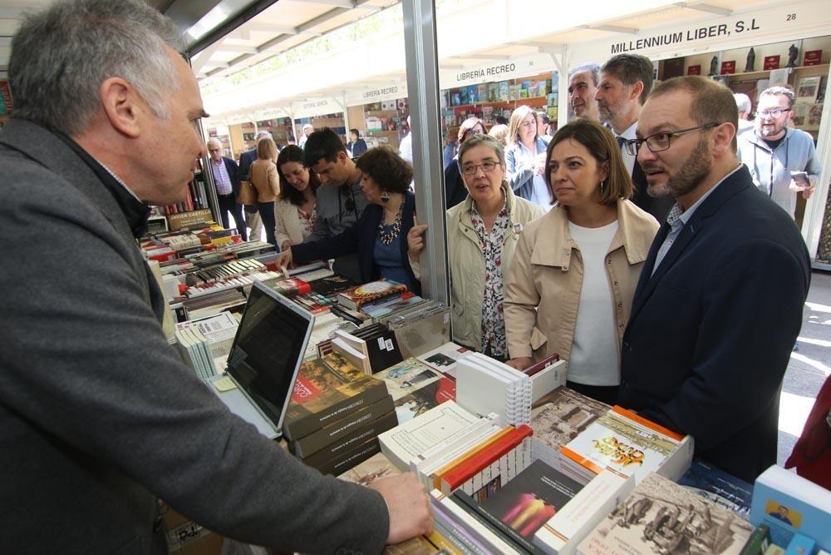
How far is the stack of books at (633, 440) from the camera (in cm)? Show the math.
Edge pixels: (559, 449), (692, 457)
Physical size: about 34.5 cm
Size in pixels = sqrt((692 - 559)^2 + (457 - 449)^2) = 133 px
Focal length: about 450 px
Depth = focal length * physical size / size in pixels = 450 * 34.5 / 133 = 116.7 cm
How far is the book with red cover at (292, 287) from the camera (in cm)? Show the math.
Edge pixels: (273, 289), (310, 286)
Physical size: about 21.4 cm
Size in pixels = sqrt((310 - 273)^2 + (289 - 286)^2) = 37 px
Depth = focal length * physical size / size in pixels = 450 * 21.4 / 37 = 260.3 cm
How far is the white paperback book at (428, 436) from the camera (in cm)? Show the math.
Edge pixels: (393, 464), (486, 418)
Physical size: about 27.6 cm
Size in pixels = sqrt((486 - 393)^2 + (464 - 418)^2) = 104 px
Depth = focal length * physical size / size in pixels = 450 * 27.6 / 104 = 119.4 cm
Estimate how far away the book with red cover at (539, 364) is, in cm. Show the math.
Edge pixels: (524, 374), (558, 355)
Physical size: about 12.4 cm
Size in pixels = sqrt((558 - 524)^2 + (374 - 355)^2) = 39 px
Depth = focal length * physical size / size in pixels = 450 * 12.4 / 39 = 143.1 cm
